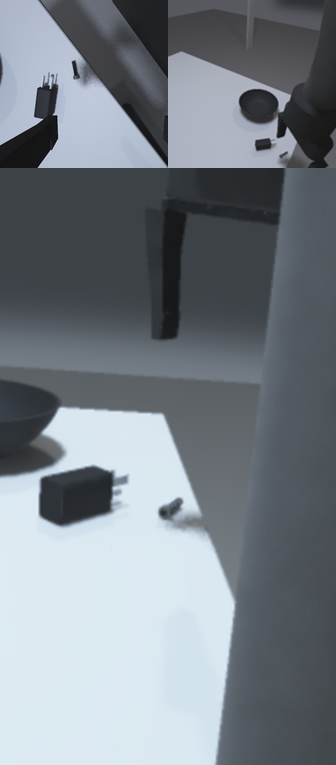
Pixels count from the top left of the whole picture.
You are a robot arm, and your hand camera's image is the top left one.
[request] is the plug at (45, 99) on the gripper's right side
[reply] no
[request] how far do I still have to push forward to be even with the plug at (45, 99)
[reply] 9.6 cm
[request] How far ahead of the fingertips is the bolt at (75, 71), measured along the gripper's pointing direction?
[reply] 11.5 cm
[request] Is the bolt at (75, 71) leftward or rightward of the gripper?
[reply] left
